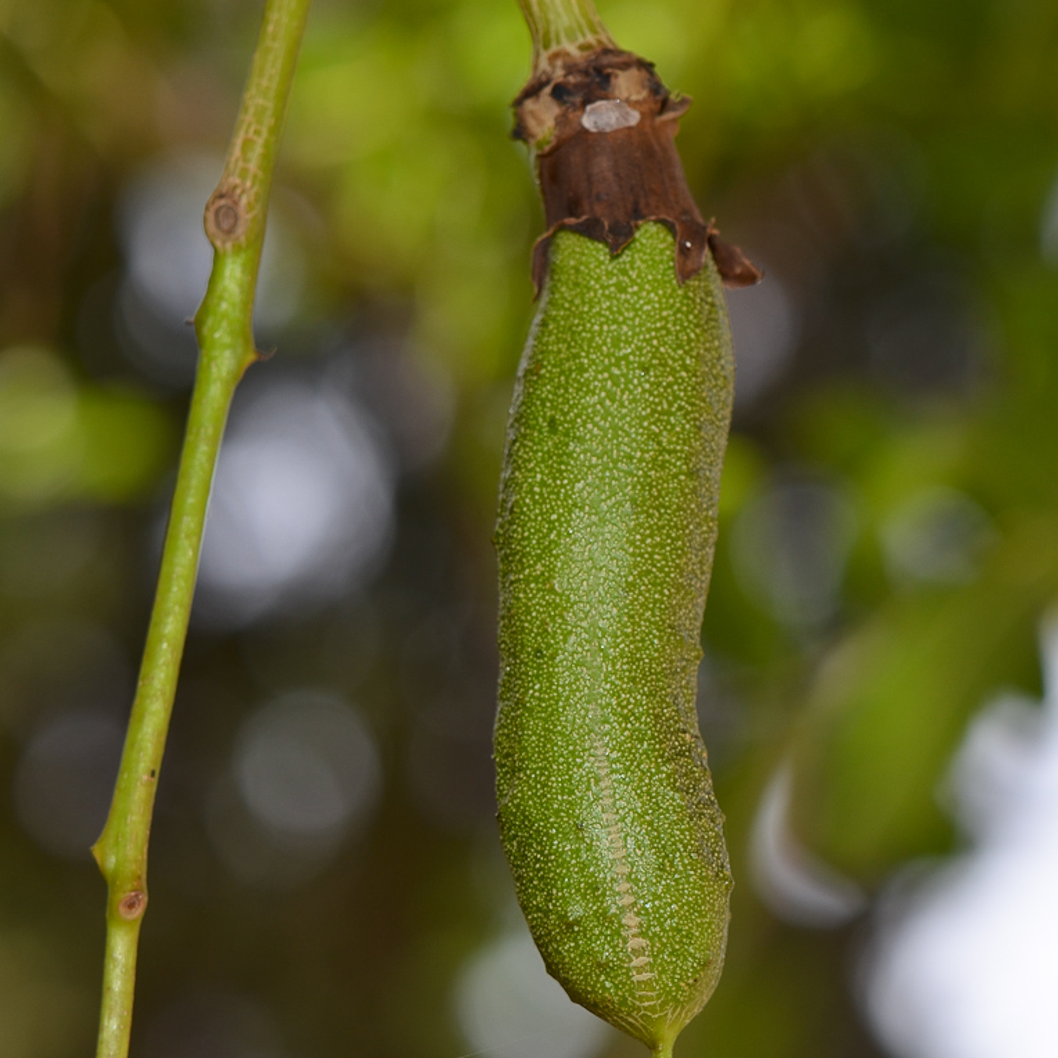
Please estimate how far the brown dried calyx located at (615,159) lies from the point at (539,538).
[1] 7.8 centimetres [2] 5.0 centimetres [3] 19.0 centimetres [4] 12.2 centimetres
2
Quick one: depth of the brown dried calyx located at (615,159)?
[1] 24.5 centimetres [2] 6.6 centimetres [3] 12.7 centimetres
1
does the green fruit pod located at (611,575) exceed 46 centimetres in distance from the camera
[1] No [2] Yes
1
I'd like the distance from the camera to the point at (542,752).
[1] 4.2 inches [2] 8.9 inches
2
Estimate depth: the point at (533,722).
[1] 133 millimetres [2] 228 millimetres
2
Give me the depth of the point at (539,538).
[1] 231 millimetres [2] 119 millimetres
1
